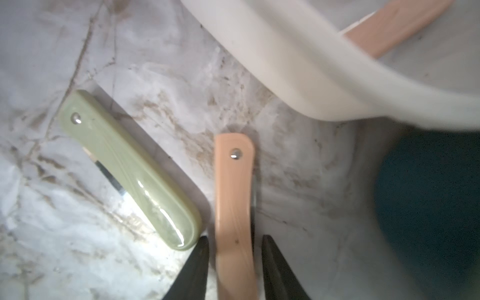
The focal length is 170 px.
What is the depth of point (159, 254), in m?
0.098
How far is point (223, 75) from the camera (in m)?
0.099
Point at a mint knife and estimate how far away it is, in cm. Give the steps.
Position in the image: (134, 173)
Opposite edges: (65, 99), (196, 241)
Apparent size = sqrt((196 - 65)^2 + (241 - 99)^2) = 193 px
Physical size: about 10.2 cm
Distance = focal length * physical size / apparent size = 170 * 10.2 / 193 = 9.0 cm
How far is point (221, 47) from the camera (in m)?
0.099
